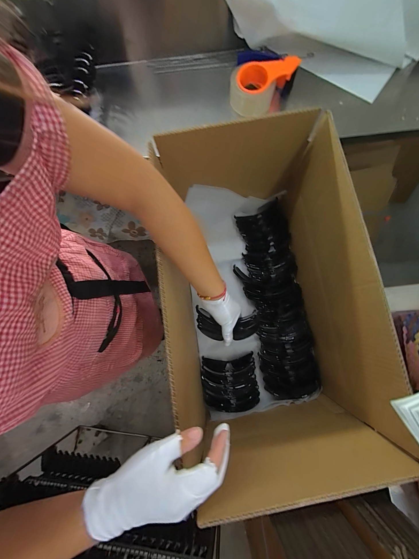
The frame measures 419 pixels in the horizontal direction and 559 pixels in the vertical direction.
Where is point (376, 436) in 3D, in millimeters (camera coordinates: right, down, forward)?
(294, 275, 352)

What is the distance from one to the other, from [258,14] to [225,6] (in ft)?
0.257

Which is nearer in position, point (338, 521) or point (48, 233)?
point (48, 233)

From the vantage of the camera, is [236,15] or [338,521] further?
[236,15]

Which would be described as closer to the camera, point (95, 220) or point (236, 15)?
point (236, 15)

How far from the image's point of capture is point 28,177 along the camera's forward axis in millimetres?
160

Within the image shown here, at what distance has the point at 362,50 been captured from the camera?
0.520 metres

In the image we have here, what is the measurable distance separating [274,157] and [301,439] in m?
0.620

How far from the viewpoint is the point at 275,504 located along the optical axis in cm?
27.1

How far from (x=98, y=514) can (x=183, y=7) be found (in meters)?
1.016

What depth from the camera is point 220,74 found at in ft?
1.915

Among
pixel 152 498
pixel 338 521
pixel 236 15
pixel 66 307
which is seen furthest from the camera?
pixel 236 15

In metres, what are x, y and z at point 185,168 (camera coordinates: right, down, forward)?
(-0.050, -0.245, 0.470)

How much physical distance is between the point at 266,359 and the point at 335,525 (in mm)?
300

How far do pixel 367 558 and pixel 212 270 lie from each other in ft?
1.575

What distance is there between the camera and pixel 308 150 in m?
0.485

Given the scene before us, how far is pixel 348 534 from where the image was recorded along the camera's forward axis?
1.071 ft

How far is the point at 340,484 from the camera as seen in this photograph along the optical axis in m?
0.279

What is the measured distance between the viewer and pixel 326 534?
336 millimetres

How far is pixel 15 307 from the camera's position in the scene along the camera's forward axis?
18.2 centimetres

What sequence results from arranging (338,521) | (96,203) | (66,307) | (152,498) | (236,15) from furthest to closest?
1. (96,203)
2. (236,15)
3. (338,521)
4. (66,307)
5. (152,498)

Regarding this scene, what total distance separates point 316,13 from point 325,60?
102 millimetres

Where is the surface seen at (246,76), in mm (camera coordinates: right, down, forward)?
(98, -517, 535)
